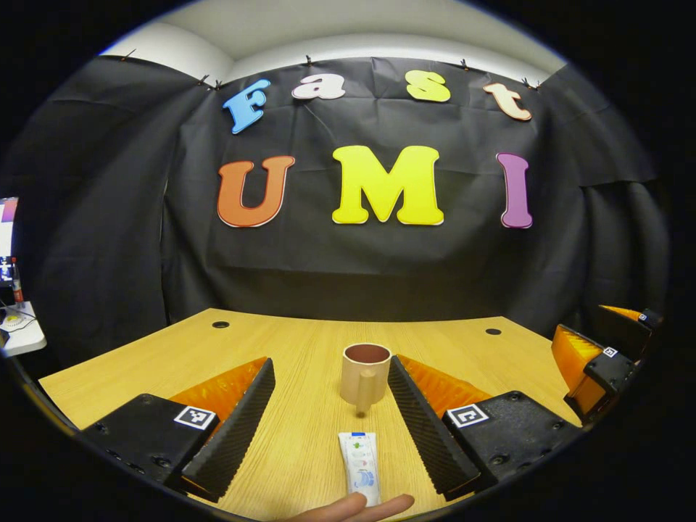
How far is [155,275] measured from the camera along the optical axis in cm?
63.1

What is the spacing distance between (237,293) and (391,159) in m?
0.689

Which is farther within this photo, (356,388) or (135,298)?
(135,298)

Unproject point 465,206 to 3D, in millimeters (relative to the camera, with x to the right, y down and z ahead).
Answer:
(360, -187, 625)

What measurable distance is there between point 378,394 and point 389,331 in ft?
1.002

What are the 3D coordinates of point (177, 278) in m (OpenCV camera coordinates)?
(-0.625, 0.067, 0.682)

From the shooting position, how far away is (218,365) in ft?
1.149

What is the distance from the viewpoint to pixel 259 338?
49.9 centimetres

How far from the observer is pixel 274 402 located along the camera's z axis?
27.3cm

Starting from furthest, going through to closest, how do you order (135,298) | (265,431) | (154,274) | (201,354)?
(154,274)
(135,298)
(201,354)
(265,431)

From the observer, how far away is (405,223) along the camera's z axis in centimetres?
64.2

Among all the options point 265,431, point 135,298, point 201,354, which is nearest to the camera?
point 265,431

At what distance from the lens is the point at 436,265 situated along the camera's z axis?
63.5 cm

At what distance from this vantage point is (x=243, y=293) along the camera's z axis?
2.251ft

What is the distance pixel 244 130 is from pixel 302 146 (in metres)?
0.284

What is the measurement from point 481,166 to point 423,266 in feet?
1.445

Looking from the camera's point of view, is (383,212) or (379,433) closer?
(379,433)

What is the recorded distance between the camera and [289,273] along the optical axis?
672 mm

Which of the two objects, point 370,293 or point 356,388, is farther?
point 370,293

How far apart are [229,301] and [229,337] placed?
0.243m

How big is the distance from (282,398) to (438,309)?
20.86 inches

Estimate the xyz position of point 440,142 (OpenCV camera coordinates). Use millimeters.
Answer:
(313, -448, 636)

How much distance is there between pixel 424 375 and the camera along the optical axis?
0.111 metres
